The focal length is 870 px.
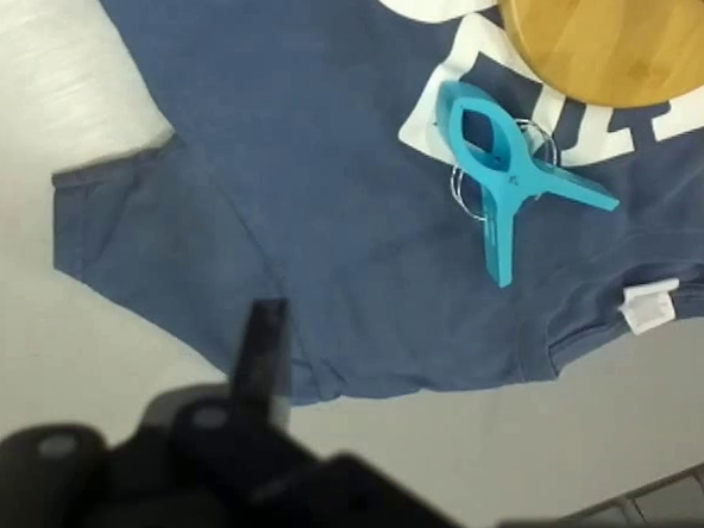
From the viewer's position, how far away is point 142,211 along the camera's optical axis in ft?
1.436

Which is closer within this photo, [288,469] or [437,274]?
[288,469]

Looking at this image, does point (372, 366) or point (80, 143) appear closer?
point (80, 143)

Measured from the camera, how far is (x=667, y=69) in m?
0.439

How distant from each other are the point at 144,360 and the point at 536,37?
28.1 centimetres

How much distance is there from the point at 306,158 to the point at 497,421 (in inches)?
10.28

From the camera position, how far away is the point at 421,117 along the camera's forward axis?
0.441 m

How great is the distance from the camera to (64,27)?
15.09 inches

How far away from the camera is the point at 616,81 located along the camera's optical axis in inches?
17.20

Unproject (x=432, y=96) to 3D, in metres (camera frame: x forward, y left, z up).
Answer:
(0.435, -0.040, 0.084)

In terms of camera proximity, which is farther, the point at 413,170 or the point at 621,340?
the point at 621,340

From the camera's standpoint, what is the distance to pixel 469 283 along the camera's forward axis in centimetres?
51.6

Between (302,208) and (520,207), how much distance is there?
11.5 cm

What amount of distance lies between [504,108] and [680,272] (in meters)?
0.178

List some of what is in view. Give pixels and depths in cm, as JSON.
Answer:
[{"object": "cyan clamp", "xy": [509, 167], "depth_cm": 44.6}]

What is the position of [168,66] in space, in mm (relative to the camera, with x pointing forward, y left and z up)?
(394, 84, 91)

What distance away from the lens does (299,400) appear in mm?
543

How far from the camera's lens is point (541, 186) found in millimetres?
456
